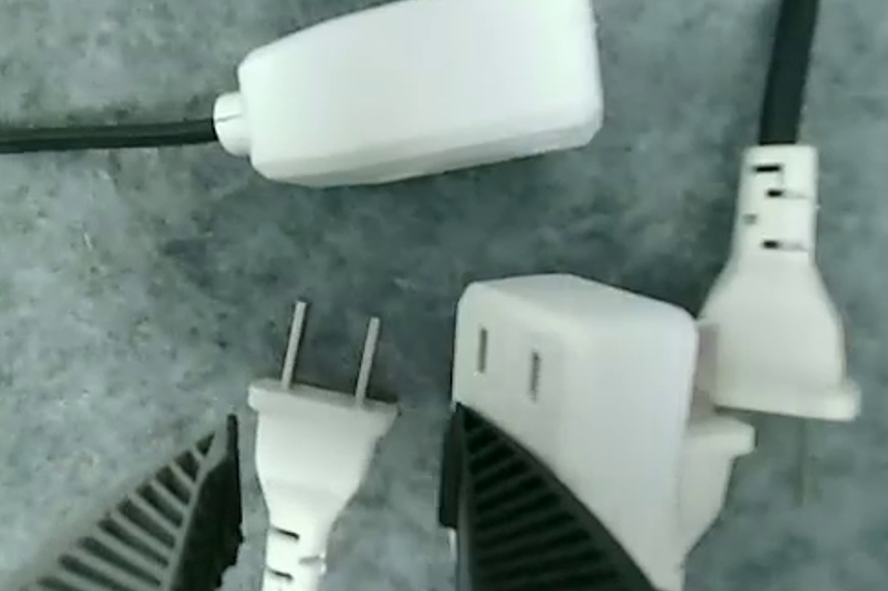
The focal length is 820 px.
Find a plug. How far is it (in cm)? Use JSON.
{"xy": [770, 321], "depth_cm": 12.0}
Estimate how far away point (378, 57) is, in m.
0.110
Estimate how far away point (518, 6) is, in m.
0.106
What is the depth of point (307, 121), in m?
0.114
